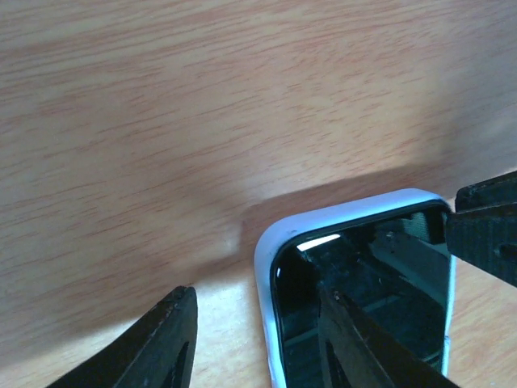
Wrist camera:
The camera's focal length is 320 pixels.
How far in front of the end effector tip, along its axis, is the phone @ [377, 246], in m? Answer in JSON.
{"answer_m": 0.018}
What is the lateral distance, with direction, from the gripper tips to the phone, in m? Answer in JSON. Use signs: + is right.
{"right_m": 0.041}
Please tell me how far I should go up or down in the end effector's frame to center on the phone. I need it in m. Answer in JSON. Use signs: + is down.
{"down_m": -0.008}
